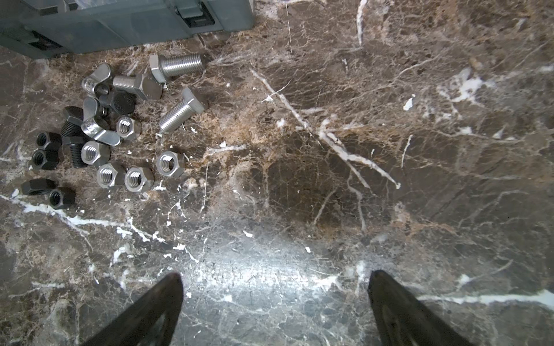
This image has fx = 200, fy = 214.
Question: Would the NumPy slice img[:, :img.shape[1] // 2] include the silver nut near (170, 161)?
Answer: yes

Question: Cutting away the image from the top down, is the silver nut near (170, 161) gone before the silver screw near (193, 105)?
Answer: no

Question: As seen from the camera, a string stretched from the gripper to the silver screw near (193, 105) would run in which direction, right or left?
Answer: left

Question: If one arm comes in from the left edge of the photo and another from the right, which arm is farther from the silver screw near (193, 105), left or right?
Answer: right

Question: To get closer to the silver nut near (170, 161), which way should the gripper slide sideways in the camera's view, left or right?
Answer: left

